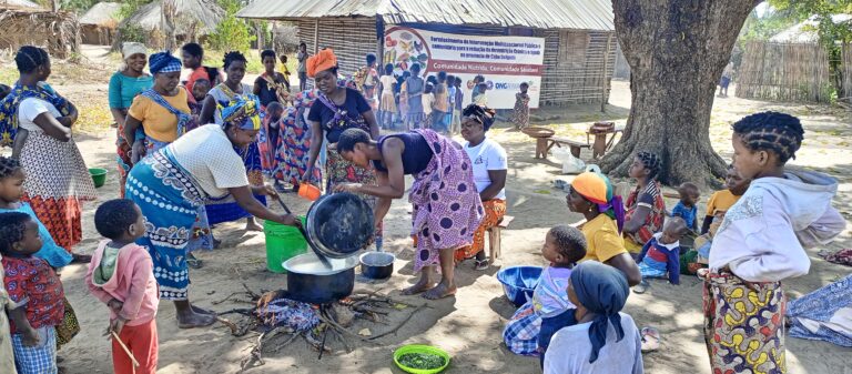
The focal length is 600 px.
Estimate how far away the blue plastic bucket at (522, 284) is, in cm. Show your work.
Edge pixels: (495, 275), (541, 275)
True size ~ 33.8 cm
Size in the image = 541 - 495 = 46 px
Depth = focal length * true size / size in the image = 600 * 33.8 / 46 = 440.9 cm
